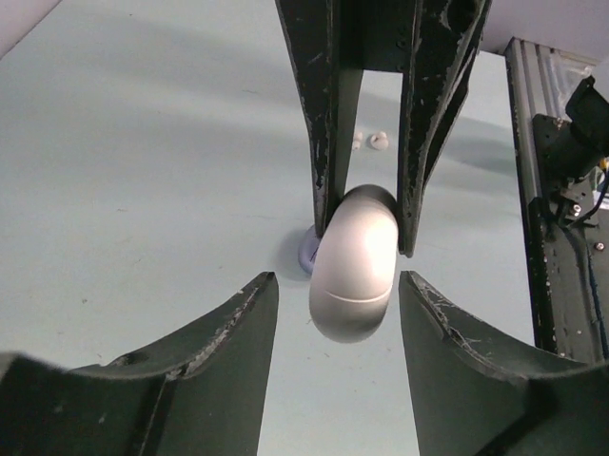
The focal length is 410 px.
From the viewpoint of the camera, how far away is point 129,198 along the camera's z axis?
46.8 cm

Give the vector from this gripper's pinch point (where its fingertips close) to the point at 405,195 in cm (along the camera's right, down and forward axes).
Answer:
(2.2, -3.0, -1.2)

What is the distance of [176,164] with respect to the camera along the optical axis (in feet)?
1.63

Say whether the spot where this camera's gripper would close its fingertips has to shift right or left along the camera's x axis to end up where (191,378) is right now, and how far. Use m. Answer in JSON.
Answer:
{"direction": "left", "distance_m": 0.030}

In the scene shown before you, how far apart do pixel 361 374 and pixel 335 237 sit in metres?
0.30

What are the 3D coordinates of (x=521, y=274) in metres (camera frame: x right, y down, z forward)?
(0.258, 0.055, 0.462)

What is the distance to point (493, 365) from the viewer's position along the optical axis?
0.06 meters

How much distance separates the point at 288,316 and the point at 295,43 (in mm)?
323

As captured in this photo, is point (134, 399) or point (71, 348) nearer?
point (134, 399)

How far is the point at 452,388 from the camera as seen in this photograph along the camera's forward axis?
0.243 ft

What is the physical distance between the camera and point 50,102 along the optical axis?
0.53m

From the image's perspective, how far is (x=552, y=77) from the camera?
67.3 cm

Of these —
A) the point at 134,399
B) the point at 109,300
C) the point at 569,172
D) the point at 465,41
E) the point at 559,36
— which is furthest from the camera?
the point at 559,36

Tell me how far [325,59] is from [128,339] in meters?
0.35

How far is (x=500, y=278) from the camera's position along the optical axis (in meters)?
0.46

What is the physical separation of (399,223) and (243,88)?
0.49 m

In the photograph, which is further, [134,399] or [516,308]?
[516,308]

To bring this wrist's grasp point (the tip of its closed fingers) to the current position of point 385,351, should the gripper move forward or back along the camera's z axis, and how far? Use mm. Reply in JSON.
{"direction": "forward", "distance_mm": 252}

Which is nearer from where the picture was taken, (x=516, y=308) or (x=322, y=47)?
(x=322, y=47)

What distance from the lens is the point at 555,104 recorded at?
633 mm

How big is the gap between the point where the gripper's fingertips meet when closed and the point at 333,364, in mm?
266

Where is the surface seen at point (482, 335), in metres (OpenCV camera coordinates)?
(0.038, 0.023, 0.083)

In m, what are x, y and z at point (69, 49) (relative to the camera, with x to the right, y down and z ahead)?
(-0.317, -0.243, 0.584)

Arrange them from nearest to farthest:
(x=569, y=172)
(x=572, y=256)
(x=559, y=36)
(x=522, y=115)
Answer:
(x=572, y=256), (x=569, y=172), (x=522, y=115), (x=559, y=36)

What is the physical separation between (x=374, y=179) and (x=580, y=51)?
0.54 metres

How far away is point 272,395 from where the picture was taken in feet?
1.22

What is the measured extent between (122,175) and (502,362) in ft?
1.60
